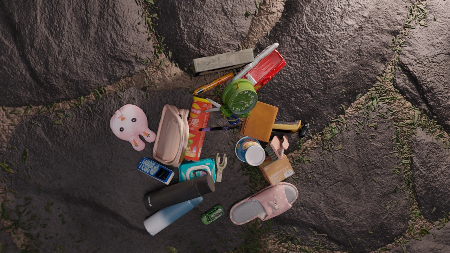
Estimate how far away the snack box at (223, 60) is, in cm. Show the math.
Edges: (192, 67), (254, 56)
True size across the view ~ 20.1 cm
Size in the image = sqrt((254 - 192)**2 + (67 - 56)**2) = 63 px
Focal length ~ 320 px
Depth = focal length * true size / size in the image = 320 * 20.1 / 63 = 102.1 cm
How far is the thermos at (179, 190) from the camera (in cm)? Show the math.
Edges: (144, 205), (214, 182)
True size across the view ~ 25.1 cm
Size in the image = sqrt((214 - 144)**2 + (205 - 182)**2) = 74 px
Depth = focal length * true size / size in the image = 320 * 25.1 / 74 = 108.5 cm
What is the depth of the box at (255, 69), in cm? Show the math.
Edges: (234, 80), (275, 42)
True size across the view ~ 19.0 cm
Size in the image = sqrt((275 - 234)**2 + (80 - 42)**2) = 56 px
Depth = focal length * true size / size in the image = 320 * 19.0 / 56 = 108.6 cm
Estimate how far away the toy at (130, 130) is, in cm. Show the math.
Edges: (116, 111), (144, 148)
True size across the view ~ 15.7 cm
Size in the image = sqrt((144 - 116)**2 + (148 - 111)**2) = 46 px
Depth = focal length * true size / size in the image = 320 * 15.7 / 46 = 109.2 cm
